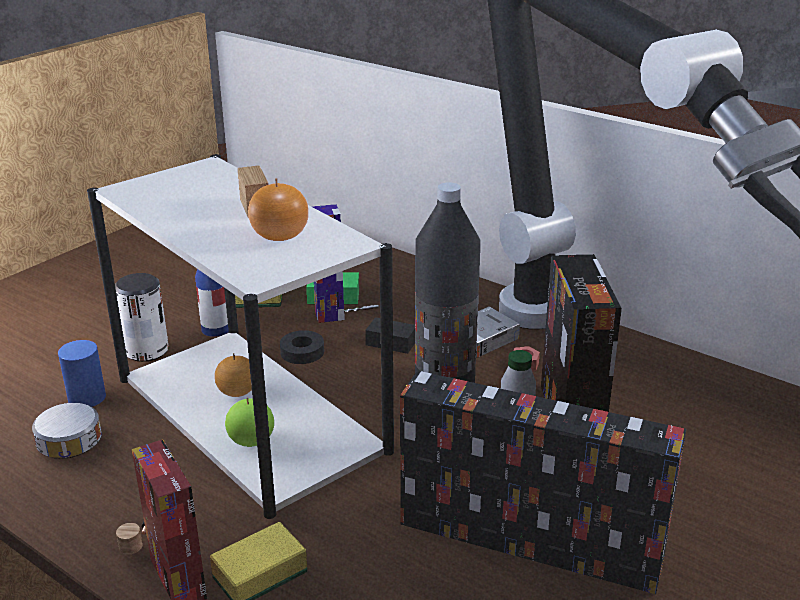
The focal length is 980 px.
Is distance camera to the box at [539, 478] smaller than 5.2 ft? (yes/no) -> yes
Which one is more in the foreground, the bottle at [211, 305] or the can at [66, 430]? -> the can
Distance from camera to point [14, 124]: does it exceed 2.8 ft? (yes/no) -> yes
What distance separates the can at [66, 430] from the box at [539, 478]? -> 2.1 ft
